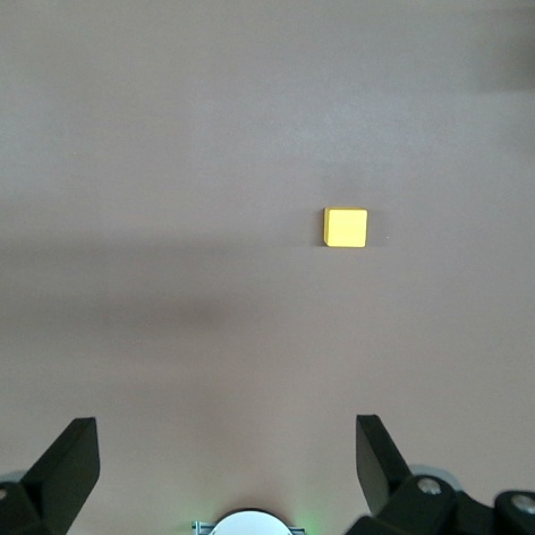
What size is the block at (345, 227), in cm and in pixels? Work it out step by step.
Actual size ≈ 5.6 cm
Opposite edges: (323, 227), (366, 227)
Apparent size = 366 - 323 = 43 px
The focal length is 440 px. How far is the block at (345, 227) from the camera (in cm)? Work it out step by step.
Depth = focal length × actual size / apparent size = 440 × 5.6 / 43 = 57.3 cm
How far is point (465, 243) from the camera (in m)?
0.62
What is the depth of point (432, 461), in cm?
69.1
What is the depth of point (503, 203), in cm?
61.0
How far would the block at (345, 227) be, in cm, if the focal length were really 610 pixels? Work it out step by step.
Depth = focal length × actual size / apparent size = 610 × 5.6 / 43 = 79.4 cm
